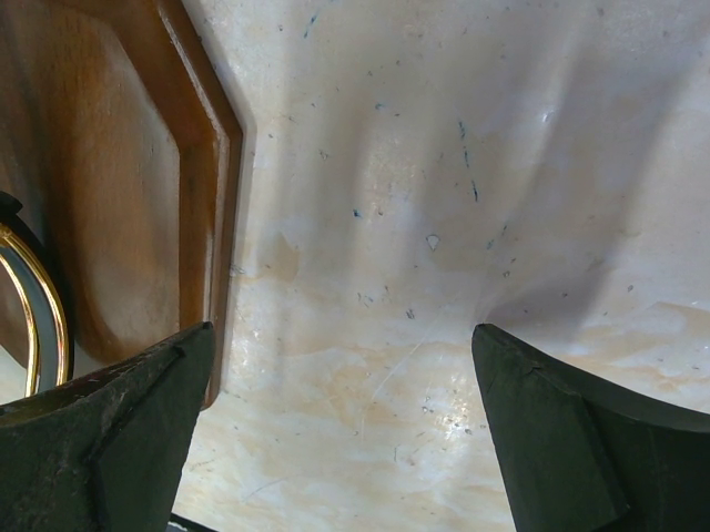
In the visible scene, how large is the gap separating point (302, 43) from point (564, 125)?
73mm

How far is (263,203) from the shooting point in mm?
151

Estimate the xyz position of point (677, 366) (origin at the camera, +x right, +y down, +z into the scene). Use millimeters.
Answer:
(105, 31, 140)

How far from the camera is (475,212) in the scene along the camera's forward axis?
5.14 inches

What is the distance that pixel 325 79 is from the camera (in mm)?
121

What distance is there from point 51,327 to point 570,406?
196 mm

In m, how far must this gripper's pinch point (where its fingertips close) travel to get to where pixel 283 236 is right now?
0.040

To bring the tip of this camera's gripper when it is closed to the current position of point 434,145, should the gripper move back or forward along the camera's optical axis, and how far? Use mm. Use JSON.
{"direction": "back", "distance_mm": 26}

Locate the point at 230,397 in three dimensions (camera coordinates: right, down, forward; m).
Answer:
(-0.064, 0.066, 0.224)

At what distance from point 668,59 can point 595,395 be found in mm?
77

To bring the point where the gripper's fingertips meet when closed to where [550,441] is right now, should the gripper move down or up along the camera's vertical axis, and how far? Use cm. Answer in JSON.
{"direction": "down", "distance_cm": 1.7}

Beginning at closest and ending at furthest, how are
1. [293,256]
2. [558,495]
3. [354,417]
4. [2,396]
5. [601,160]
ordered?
[558,495] < [601,160] < [293,256] < [354,417] < [2,396]

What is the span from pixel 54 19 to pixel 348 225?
0.099 metres

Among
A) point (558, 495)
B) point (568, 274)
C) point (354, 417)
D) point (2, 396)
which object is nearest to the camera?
point (558, 495)

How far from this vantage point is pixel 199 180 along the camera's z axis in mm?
140

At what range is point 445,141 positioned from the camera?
0.399ft

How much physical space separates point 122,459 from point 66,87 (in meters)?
0.108

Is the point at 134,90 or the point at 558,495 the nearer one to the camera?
the point at 558,495

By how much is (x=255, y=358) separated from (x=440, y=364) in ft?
0.279

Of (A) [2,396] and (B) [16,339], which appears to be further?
(A) [2,396]

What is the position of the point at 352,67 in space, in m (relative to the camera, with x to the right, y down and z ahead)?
(-0.001, -0.055, 0.118)

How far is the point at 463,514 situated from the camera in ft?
0.732

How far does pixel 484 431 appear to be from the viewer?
0.602 feet

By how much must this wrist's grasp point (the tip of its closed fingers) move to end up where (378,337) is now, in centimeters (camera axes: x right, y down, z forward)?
(1.3, 0.6, 2.1)

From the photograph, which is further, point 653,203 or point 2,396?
point 2,396

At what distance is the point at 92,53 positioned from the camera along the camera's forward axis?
0.119m

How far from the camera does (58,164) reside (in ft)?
0.478
